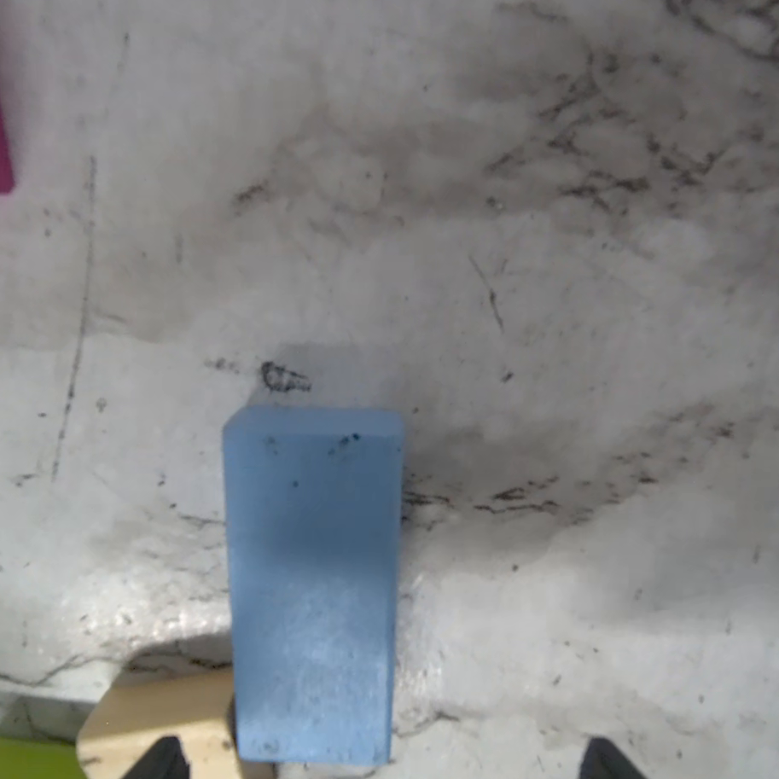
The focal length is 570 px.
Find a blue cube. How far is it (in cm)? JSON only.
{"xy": [310, 464], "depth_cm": 9.1}
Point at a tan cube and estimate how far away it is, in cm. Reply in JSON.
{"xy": [184, 706], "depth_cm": 11.0}
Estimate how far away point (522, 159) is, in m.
0.091
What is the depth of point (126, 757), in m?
0.107
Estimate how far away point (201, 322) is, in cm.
9.9
